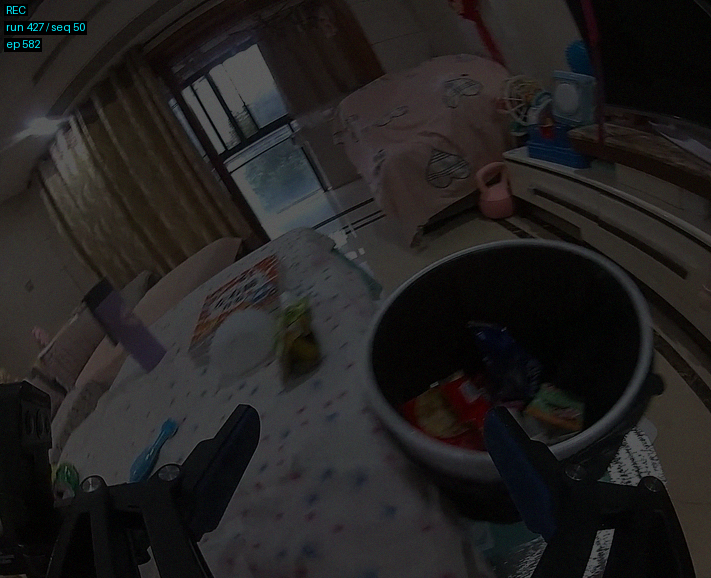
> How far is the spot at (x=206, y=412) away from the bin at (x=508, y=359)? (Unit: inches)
The straight-line distance between the spot at (x=206, y=412) and the bin at (x=508, y=359) is 12.6 in.
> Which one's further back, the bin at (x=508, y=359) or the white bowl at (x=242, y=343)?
Between the bin at (x=508, y=359) and the white bowl at (x=242, y=343), the one lying at greater depth is the white bowl.
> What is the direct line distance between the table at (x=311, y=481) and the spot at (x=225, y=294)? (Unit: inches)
The real-world distance between the table at (x=311, y=481) and the spot at (x=225, y=294) is approximately 14.9 in.
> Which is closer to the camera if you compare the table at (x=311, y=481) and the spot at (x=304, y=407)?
For the table at (x=311, y=481) versus the spot at (x=304, y=407), closer to the camera is the table at (x=311, y=481).
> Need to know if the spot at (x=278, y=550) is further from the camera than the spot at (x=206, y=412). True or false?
false
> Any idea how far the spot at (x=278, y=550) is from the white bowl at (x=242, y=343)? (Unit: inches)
The distance separating the spot at (x=278, y=550) and the white bowl at (x=242, y=343) is roughly 8.5 in.
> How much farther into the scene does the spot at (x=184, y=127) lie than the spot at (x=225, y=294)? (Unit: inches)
The distance from the camera to the spot at (x=184, y=127) exceeds that to the spot at (x=225, y=294) by 52.6 in.
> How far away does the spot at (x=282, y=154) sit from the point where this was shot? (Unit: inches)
Relative to the camera, the spot at (x=282, y=154) sits at a depth of 132.9 in.
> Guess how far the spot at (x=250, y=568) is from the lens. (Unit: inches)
The spot at (x=250, y=568) has a depth from the camera of 5.4 in.
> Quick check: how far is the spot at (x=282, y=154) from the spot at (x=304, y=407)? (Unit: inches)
The Euclidean distance from the spot at (x=282, y=154) to the spot at (x=304, y=407) measures 144.0 in.
